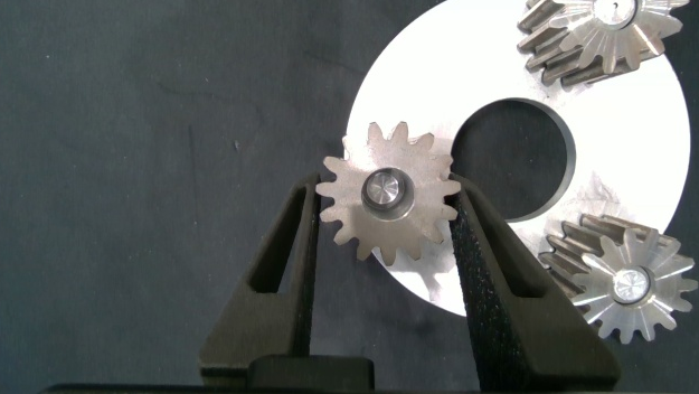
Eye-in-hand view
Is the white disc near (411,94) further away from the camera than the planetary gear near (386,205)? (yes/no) yes
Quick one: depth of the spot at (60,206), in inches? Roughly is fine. The camera is 7 inches from the spot at (60,206).
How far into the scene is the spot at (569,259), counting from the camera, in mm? About 138 millimetres.
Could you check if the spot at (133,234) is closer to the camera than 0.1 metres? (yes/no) no
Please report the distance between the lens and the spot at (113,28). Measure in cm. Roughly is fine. Roughly 16 centimetres from the viewpoint.
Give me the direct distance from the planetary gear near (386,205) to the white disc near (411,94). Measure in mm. About 60 millimetres apart.
